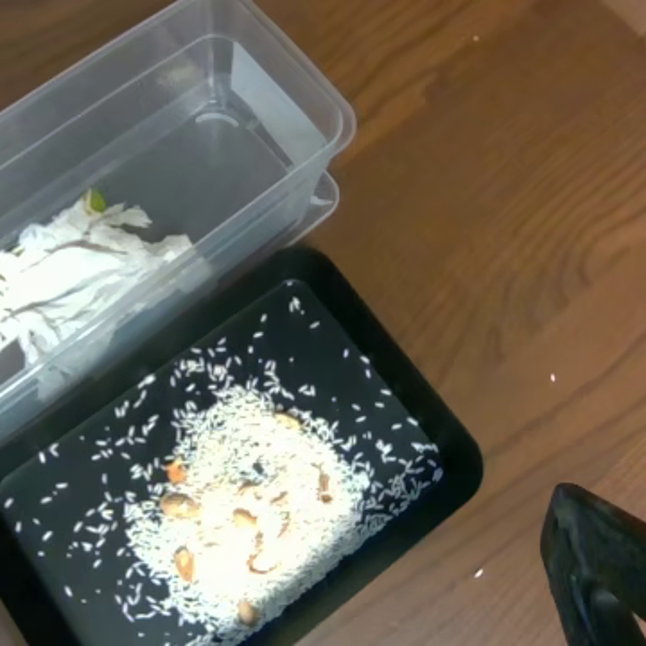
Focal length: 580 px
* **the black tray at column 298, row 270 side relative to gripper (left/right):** Right
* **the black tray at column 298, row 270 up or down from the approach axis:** Down
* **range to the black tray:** 41 cm
